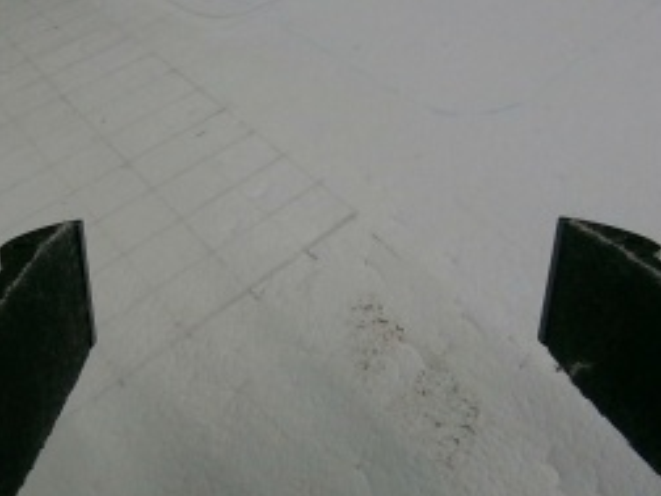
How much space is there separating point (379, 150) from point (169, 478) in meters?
0.137

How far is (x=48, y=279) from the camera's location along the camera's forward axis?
0.079 metres

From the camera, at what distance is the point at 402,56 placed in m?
0.259

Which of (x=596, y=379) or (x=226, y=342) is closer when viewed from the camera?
(x=596, y=379)

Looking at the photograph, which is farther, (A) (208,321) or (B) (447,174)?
(B) (447,174)

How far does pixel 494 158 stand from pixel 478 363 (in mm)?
85

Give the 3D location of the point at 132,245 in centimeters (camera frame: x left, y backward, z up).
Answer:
(6.8, -19.0, 0.1)

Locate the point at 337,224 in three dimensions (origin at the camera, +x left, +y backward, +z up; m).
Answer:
(-0.002, -0.198, 0.008)

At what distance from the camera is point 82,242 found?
0.307ft

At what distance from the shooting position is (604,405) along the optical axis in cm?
8.9

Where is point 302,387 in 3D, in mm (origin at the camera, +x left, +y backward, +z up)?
(8, -161, -39)

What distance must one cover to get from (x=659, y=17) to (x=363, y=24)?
135 millimetres

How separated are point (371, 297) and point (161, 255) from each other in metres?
0.070

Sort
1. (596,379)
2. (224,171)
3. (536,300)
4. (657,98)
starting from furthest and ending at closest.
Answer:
(657,98) → (224,171) → (536,300) → (596,379)

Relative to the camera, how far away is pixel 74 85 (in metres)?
0.245

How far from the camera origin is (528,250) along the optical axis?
0.193 metres

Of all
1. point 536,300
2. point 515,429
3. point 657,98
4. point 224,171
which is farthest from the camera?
point 657,98

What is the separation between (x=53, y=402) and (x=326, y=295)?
0.352 feet

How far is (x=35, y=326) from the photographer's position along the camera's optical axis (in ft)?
0.247

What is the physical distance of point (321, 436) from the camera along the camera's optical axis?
6.00 inches

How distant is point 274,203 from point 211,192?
2.4cm

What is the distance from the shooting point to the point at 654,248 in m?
0.087
